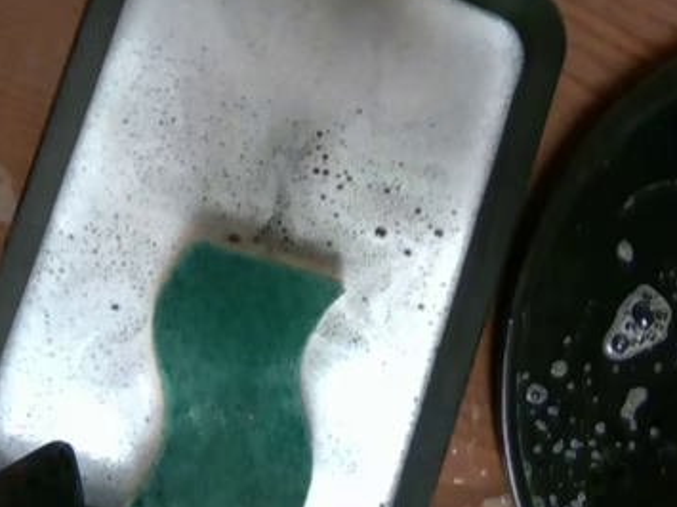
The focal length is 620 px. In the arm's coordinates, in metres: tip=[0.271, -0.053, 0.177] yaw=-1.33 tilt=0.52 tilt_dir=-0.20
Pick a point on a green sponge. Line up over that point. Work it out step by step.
Green sponge: pixel (237, 391)
Spot straight below the gripper: (238, 346)
Offset right in the picture ≈ 0.000 m
Offset up in the picture ≈ -0.017 m
Picture right, in the arm's axes = (cos(yaw), sin(yaw)) = (cos(-1.33), sin(-1.33)) = (0.238, -0.971)
Picture up, in the arm's axes = (-sin(yaw), cos(yaw)) = (0.971, 0.238)
Move = offset right × picture right + offset up × picture up = 0.000 × (0.238, -0.971) + (-0.017) × (0.971, 0.238) = (-0.017, -0.004) m
Goal = tip + move = (0.271, -0.053) + (-0.017, -0.004) = (0.254, -0.057) m
Distance to move = √((-0.017)² + (-0.004)²) = 0.017 m
Lined up before the move (within 0.02 m)? 0.017 < 0.02, so yes
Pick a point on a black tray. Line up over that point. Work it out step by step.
Black tray: pixel (582, 279)
Spot straight below the gripper: (238, 346)
Offset right in the picture ≈ 0.172 m
Offset up in the picture ≈ 0.028 m
Picture right, in the arm's axes = (cos(yaw), sin(yaw)) = (cos(-1.33), sin(-1.33)) = (0.238, -0.971)
Picture up, in the arm's axes = (-sin(yaw), cos(yaw)) = (0.971, 0.238)
Move = offset right × picture right + offset up × picture up = 0.172 × (0.238, -0.971) + 0.028 × (0.971, 0.238) = (0.068, -0.160) m
Goal = tip + move = (0.271, -0.053) + (0.068, -0.160) = (0.339, -0.213) m
Distance to move = √(0.068² + (-0.160)²) = 0.174 m
Lined up before the move (within 0.02 m)? 0.174 ≥ 0.02, so no
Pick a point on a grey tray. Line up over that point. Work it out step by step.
Grey tray: pixel (533, 98)
Spot straight below the gripper: (238, 346)
Offset right in the picture ≈ 0.139 m
Offset up in the picture ≈ 0.115 m
Picture right, in the arm's axes = (cos(yaw), sin(yaw)) = (cos(-1.33), sin(-1.33)) = (0.238, -0.971)
Picture up, in the arm's axes = (-sin(yaw), cos(yaw)) = (0.971, 0.238)
Move = offset right × picture right + offset up × picture up = 0.139 × (0.238, -0.971) + 0.115 × (0.971, 0.238) = (0.145, -0.108) m
Goal = tip + move = (0.271, -0.053) + (0.145, -0.108) = (0.416, -0.161) m
Distance to move = √(0.145² + (-0.108)²) = 0.181 m
Lined up before the move (within 0.02 m)? 0.181 ≥ 0.02, so no
